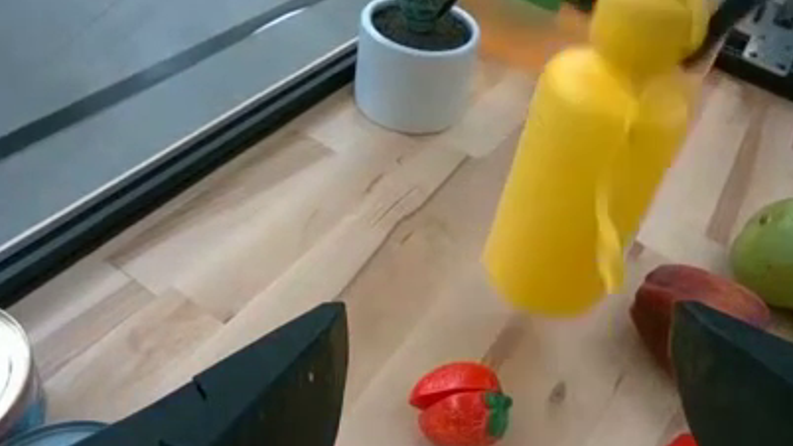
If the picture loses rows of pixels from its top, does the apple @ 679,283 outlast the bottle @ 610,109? yes
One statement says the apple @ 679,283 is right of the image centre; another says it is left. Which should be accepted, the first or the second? the first
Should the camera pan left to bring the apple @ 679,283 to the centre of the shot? no
